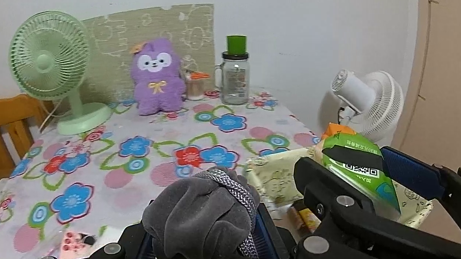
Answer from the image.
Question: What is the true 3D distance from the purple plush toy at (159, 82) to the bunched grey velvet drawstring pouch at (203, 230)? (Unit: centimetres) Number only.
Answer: 53

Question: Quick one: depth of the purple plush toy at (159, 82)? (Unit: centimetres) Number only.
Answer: 56

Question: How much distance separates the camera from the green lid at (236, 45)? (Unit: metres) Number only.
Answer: 0.53

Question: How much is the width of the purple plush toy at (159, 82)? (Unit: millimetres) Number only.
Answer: 124

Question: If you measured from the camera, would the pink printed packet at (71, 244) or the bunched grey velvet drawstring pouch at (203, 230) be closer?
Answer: bunched grey velvet drawstring pouch

